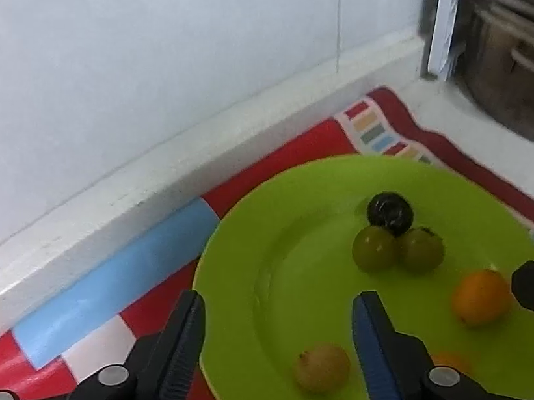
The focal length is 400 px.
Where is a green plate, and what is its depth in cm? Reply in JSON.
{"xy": [277, 276], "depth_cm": 24.2}
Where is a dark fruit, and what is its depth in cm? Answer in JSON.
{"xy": [389, 211], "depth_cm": 24.3}
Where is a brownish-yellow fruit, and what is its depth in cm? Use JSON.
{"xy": [324, 367], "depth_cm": 18.0}
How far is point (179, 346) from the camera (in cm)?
9.3
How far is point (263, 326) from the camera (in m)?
0.217
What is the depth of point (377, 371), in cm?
8.9
